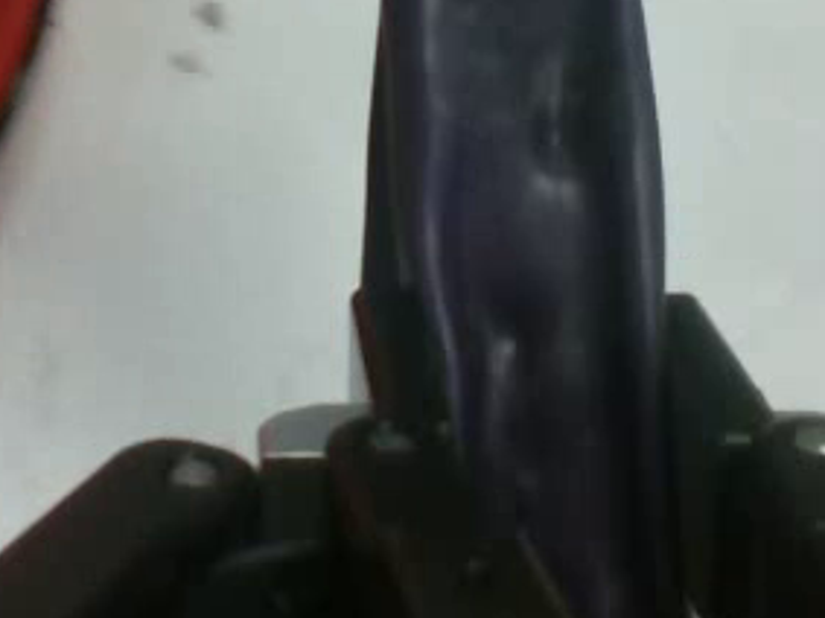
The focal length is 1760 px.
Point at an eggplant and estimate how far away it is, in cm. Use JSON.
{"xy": [517, 109], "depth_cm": 16.7}
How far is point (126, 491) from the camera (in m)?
0.131
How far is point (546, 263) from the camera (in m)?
0.163
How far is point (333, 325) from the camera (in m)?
0.355
